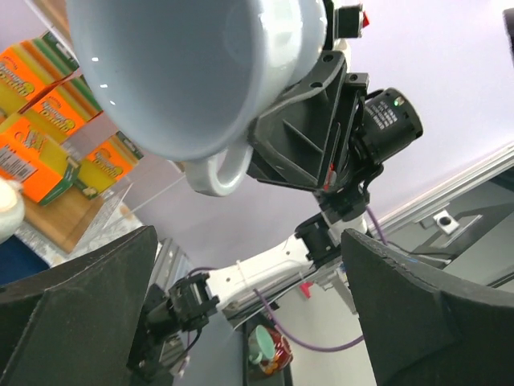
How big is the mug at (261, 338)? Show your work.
Actual span ~ 8.8 cm
Opposite edges: (261, 326), (261, 359)
Span in pixels = 359 - 326 = 33 px
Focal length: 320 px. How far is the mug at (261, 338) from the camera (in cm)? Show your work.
Depth = focal length * actual span / span in pixels = 320 * 8.8 / 33 = 85.3 cm
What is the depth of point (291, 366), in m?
1.010
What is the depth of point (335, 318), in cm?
212.1
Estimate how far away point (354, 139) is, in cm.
29.5
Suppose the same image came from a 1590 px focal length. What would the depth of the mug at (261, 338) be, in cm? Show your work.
Depth = focal length * actual span / span in pixels = 1590 * 8.8 / 33 = 424.0 cm
